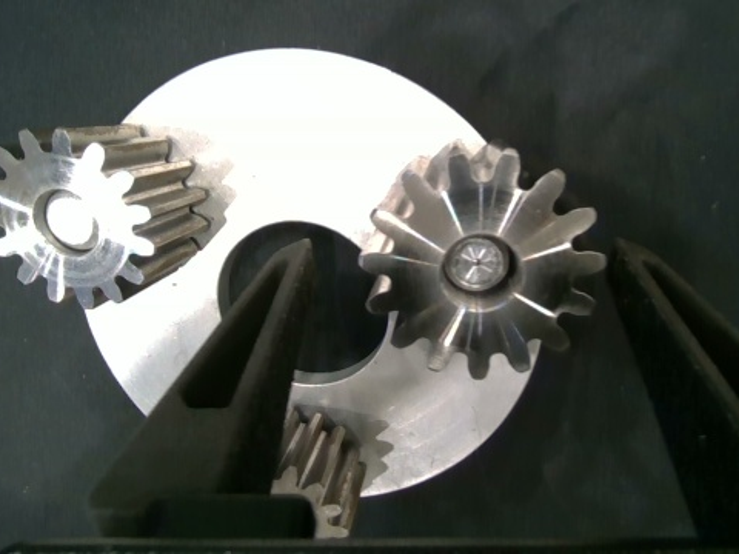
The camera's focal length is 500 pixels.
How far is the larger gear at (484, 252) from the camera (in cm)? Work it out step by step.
Actual span ≈ 4.5 cm
Endpoints: (458, 351), (512, 149)
Span in pixels = √((512 − 458)² + (351 − 149)²) = 209 px
Distance from the camera = focal length × actual span / span in pixels = 500 × 4.5 / 209 = 10.8 cm
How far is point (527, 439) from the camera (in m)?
0.16
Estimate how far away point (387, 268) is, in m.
0.11
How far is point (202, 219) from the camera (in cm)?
13.4
